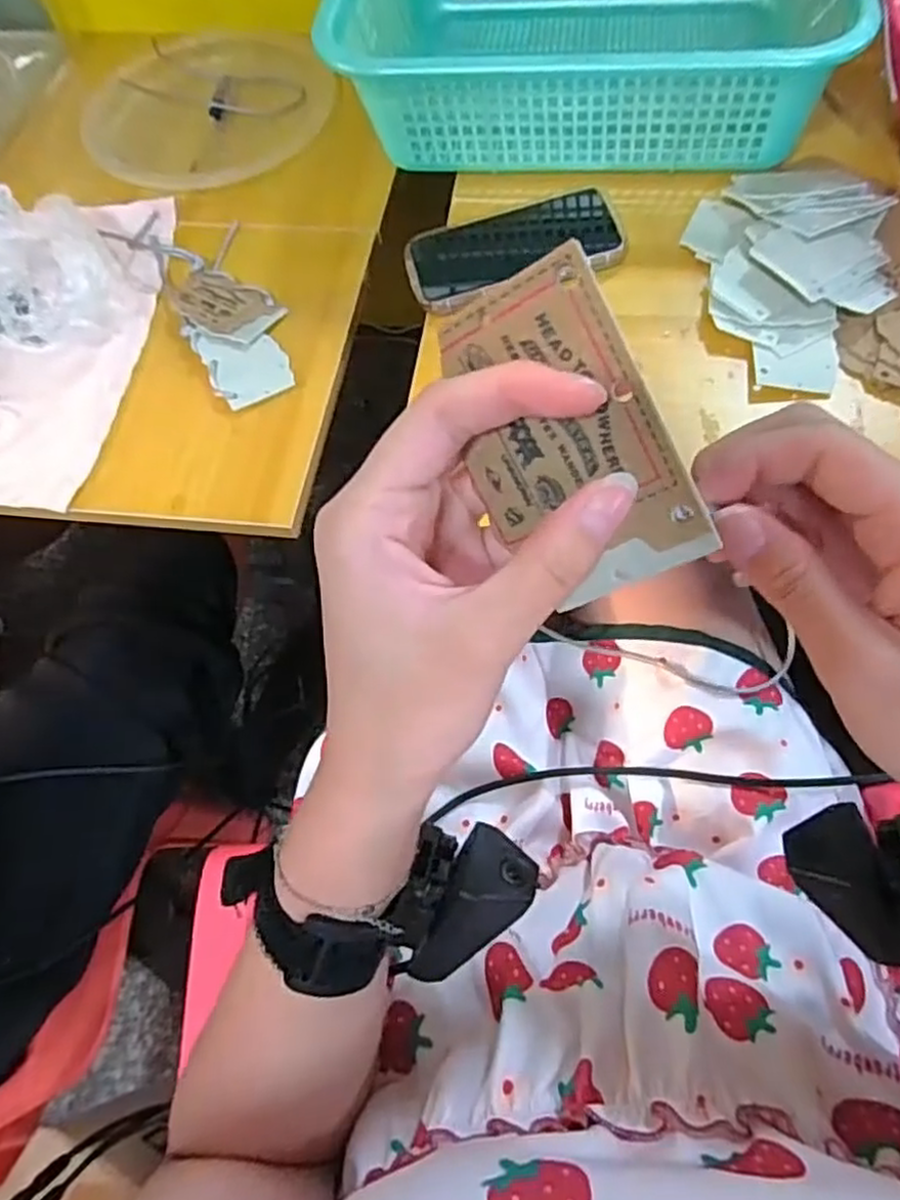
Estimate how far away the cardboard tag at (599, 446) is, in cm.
19.1
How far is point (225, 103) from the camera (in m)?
0.684
